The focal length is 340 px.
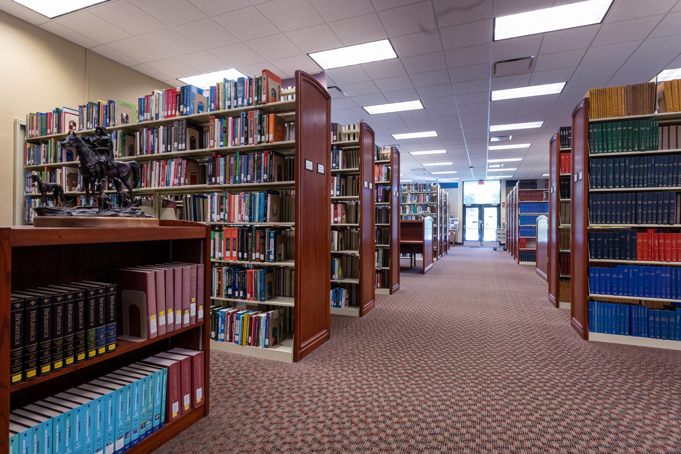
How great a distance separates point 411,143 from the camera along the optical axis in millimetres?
10305

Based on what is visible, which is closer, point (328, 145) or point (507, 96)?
point (328, 145)

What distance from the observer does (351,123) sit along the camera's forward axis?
8.47m

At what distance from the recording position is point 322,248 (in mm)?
3236

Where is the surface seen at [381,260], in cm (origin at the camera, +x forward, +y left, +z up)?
(548, -66, -54)

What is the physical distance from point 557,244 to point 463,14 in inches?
125

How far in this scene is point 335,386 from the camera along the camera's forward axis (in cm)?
235

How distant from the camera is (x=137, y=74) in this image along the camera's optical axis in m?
5.87

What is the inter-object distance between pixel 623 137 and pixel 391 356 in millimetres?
2991

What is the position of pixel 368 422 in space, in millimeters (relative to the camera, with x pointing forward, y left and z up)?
(1908, -159, -1098)

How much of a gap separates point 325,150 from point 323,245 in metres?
0.93

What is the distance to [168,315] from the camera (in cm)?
166

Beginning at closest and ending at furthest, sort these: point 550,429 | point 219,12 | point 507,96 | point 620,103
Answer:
point 550,429 → point 620,103 → point 219,12 → point 507,96

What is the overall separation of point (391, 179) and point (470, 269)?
4.37 m

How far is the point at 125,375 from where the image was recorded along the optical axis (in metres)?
1.58

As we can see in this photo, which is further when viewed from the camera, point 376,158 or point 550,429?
point 376,158

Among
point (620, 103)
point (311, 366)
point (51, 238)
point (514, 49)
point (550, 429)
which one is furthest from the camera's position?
point (514, 49)

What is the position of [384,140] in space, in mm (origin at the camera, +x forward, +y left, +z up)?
(9914, -1291, 2511)

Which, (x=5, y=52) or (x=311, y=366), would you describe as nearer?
(x=311, y=366)

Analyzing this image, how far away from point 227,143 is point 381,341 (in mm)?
2366

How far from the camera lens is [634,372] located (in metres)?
2.57

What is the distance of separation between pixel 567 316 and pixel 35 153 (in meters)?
7.38

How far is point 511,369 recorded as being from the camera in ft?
8.62
